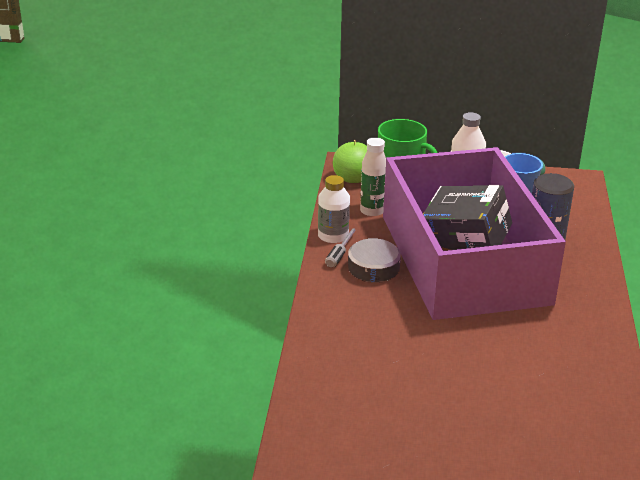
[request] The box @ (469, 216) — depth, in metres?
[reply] 1.66 m
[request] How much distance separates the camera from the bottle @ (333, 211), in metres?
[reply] 1.79 m
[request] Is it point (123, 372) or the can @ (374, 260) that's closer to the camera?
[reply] the can @ (374, 260)
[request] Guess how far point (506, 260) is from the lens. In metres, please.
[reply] 1.61 m
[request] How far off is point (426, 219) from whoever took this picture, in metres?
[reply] 1.69 m
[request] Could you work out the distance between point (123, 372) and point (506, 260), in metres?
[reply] 1.47 m
